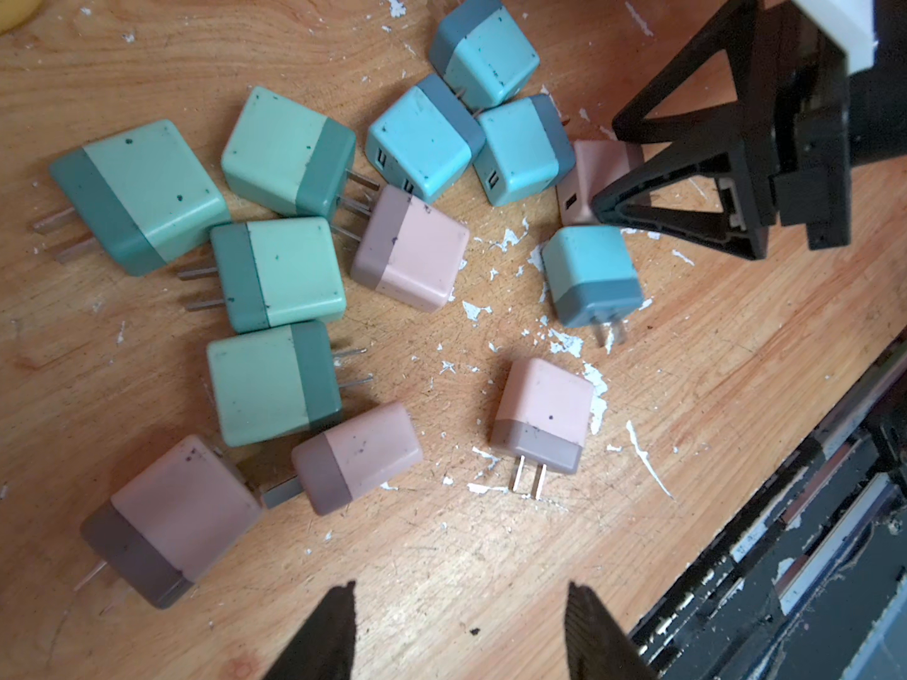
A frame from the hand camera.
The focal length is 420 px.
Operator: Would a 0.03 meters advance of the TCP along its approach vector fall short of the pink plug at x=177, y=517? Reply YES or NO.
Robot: YES
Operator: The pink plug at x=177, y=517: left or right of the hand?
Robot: left
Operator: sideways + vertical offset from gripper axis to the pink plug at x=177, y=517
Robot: left 0.099 meters; down 0.026 meters
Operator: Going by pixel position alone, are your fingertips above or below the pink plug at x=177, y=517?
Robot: below
